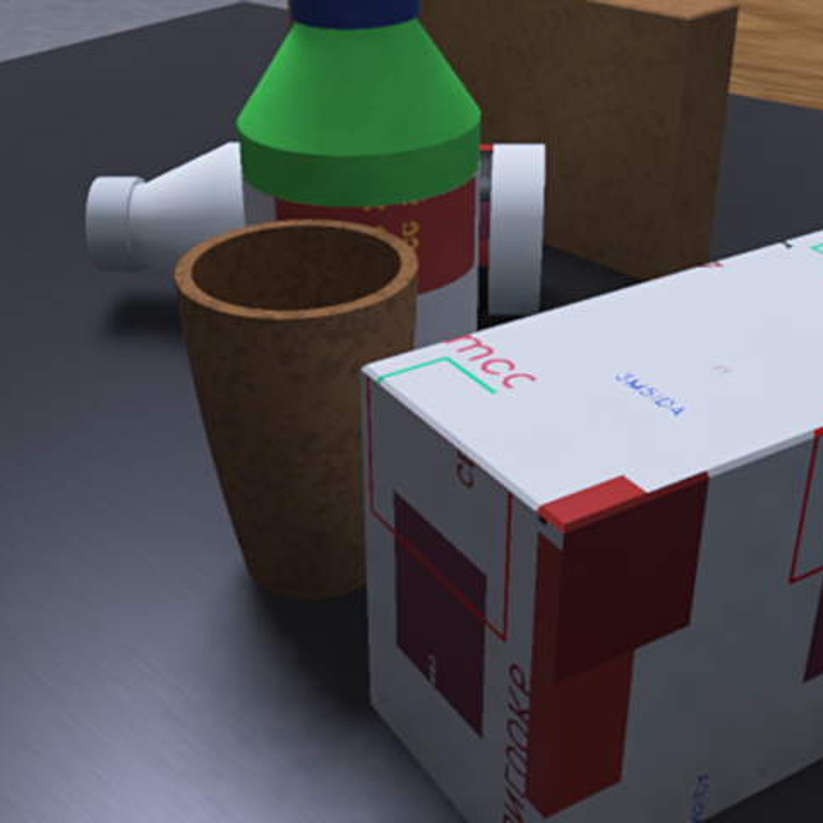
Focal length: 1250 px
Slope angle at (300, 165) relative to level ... 90 degrees
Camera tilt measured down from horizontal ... 30 degrees
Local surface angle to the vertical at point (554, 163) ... 0 degrees
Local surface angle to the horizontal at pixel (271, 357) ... 88 degrees
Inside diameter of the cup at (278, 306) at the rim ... 1.7 in
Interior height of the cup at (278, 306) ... 2.8 in
